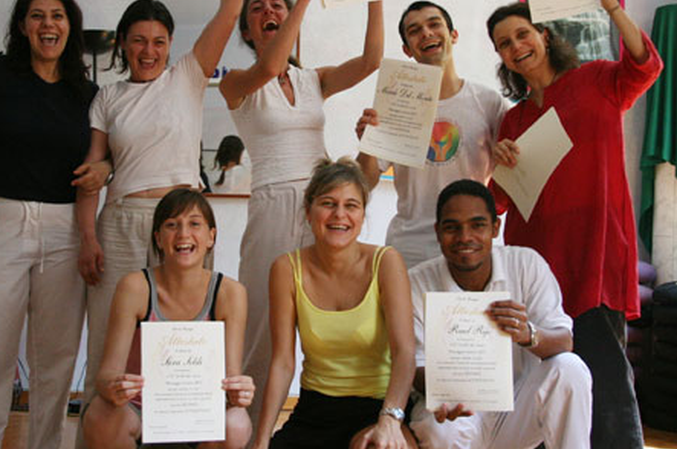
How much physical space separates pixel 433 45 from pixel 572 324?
0.96 metres

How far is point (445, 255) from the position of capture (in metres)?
2.45

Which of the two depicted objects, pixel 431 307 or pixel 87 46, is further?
pixel 87 46

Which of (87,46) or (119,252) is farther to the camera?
(87,46)

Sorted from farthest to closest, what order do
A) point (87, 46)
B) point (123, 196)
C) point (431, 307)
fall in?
point (87, 46) > point (123, 196) > point (431, 307)

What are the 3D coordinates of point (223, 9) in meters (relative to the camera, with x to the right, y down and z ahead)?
(-0.36, -0.67, 2.70)

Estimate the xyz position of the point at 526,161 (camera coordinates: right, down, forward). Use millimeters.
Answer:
(539, -182, 2507)

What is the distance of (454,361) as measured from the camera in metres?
2.21

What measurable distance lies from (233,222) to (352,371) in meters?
2.62

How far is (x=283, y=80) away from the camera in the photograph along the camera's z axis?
9.15 ft

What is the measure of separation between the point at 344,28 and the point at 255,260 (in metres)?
2.53

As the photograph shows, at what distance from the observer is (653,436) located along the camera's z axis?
13.5ft

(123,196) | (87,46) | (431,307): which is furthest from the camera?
(87,46)

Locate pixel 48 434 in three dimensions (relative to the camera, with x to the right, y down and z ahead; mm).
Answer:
(-913, 660, 2737)

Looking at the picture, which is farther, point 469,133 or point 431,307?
point 469,133

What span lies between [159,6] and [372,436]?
58.2 inches

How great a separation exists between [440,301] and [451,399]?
0.81ft

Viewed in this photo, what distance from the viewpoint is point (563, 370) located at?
2.27 meters

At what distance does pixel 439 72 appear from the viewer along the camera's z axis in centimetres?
260

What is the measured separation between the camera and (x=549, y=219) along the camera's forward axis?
99.5 inches

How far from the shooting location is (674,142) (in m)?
4.64

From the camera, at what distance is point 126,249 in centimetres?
268

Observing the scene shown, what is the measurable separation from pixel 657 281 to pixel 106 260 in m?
3.10
